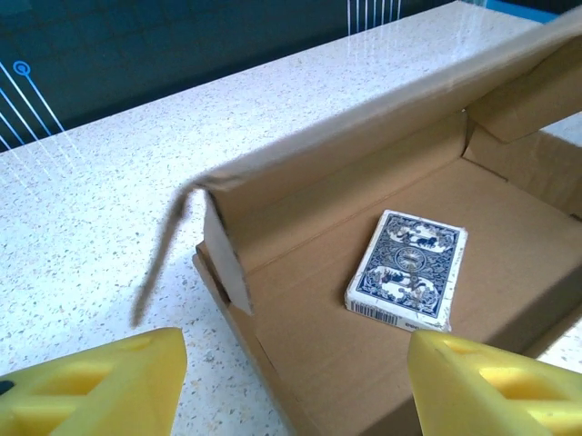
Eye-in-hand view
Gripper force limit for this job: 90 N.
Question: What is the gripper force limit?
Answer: The gripper force limit is 90 N.

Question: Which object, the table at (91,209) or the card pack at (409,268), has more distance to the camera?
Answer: the table

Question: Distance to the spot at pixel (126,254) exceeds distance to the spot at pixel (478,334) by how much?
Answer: 8.8 centimeters

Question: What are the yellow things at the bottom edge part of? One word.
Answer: Gripper

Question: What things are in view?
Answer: An open cardboard box, a blue and white card pack, yellow gripper fingers and a speckled white table are in view.

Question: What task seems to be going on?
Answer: A gripper seems to be picking up or placing a small pack in a container.

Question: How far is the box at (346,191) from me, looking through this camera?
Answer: 30.0 centimeters

